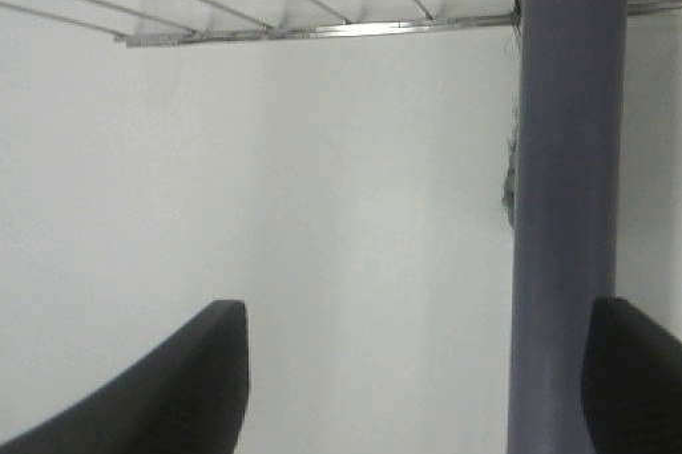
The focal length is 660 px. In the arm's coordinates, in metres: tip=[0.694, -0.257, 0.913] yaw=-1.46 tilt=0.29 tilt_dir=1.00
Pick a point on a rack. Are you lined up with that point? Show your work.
Rack: at (259, 31)
Going straight down, the gripper lands at: (497, 171)
Offset right in the picture ≈ -0.114 m
Offset up in the picture ≈ 0.061 m
Picture right, in the arm's axes = (cos(yaw), sin(yaw)) = (cos(-1.46), sin(-1.46)) = (0.111, -0.994)
Picture up, in the arm's axes = (-sin(yaw), cos(yaw)) = (0.994, 0.111)
Move = offset right × picture right + offset up × picture up = -0.114 × (0.111, -0.994) + 0.061 × (0.994, 0.111) = (0.048, 0.120) m
Goal = tip + move = (0.694, -0.257) + (0.048, 0.120) = (0.742, -0.137) m
Distance to move = √(0.048² + 0.120²) = 0.129 m
Lined up (within 0.02 m)? 0.129 ≥ 0.02, so no
